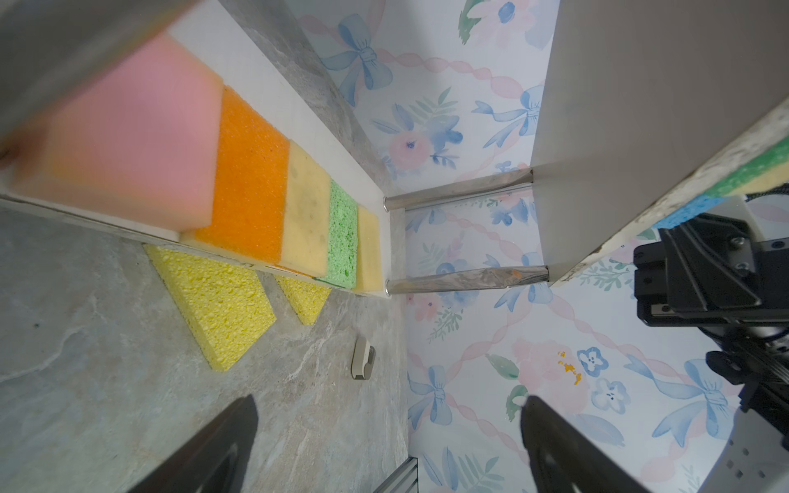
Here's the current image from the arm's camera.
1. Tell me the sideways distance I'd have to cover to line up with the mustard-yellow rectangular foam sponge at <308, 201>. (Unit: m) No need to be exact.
left by 0.08m
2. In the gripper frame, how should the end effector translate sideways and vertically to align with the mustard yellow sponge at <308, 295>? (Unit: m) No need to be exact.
left by 0.11m, down by 0.13m
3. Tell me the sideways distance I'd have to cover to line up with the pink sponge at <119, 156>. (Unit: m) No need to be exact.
left by 0.13m
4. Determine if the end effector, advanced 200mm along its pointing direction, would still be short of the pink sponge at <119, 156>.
no
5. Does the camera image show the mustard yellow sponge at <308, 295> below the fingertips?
no
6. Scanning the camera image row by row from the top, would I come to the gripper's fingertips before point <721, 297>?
no
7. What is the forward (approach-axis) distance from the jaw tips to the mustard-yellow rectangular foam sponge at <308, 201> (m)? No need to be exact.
around 0.21m
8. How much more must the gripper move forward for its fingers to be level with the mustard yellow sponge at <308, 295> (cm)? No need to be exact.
around 25cm
